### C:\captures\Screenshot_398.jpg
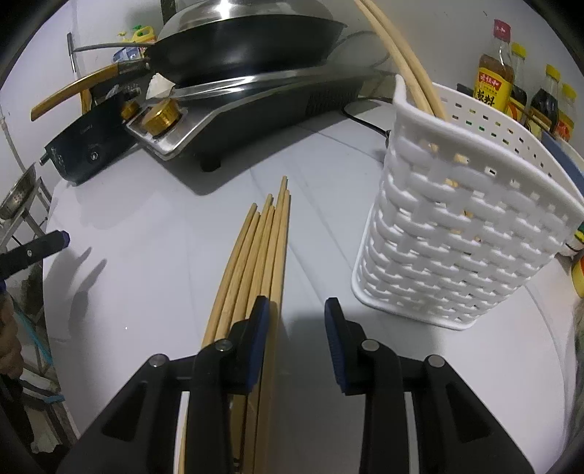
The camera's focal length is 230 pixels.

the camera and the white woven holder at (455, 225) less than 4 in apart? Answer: yes
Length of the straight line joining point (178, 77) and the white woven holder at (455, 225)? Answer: 13.6 in
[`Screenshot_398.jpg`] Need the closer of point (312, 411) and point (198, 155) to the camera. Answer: point (312, 411)
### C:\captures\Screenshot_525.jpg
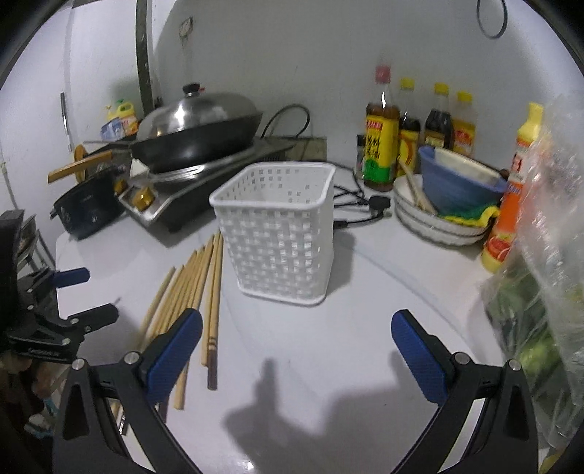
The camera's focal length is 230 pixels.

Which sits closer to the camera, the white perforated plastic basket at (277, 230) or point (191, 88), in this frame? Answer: the white perforated plastic basket at (277, 230)
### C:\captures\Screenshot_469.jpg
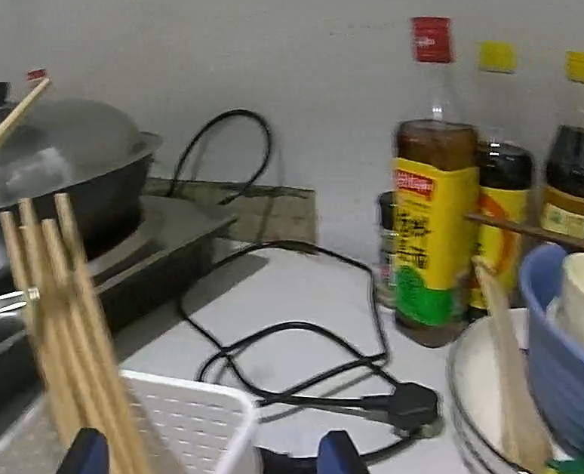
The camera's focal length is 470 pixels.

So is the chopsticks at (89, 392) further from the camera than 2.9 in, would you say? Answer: yes
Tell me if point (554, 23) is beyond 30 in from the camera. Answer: no
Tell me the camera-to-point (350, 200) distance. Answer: 20.8 in
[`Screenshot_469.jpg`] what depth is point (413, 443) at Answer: 11.2 in
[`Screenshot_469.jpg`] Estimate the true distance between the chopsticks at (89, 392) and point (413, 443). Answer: 8.4 in
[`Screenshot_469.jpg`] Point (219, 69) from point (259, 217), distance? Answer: 7.7 in
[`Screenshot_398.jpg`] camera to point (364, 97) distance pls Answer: 16.3 in
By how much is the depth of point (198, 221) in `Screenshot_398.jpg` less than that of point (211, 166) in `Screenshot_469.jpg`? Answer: 16.8 in
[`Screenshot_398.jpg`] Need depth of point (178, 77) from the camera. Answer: 8.3 in
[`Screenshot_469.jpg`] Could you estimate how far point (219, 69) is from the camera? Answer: 21.7 in
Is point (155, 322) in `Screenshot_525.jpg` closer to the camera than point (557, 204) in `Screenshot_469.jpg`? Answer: yes
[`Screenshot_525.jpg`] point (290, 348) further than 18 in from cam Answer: no
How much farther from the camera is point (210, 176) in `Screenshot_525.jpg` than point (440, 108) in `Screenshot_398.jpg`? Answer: 10.3 in
